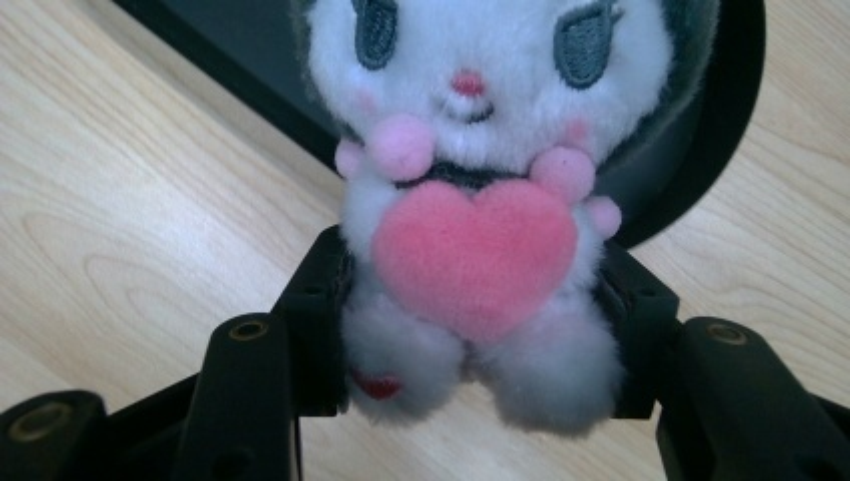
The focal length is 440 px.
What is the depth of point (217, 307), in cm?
18.0
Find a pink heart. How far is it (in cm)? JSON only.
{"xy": [474, 253], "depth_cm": 5.8}
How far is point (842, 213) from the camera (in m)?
0.183
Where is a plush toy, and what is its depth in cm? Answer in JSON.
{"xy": [488, 95], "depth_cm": 5.6}
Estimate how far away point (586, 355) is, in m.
0.065
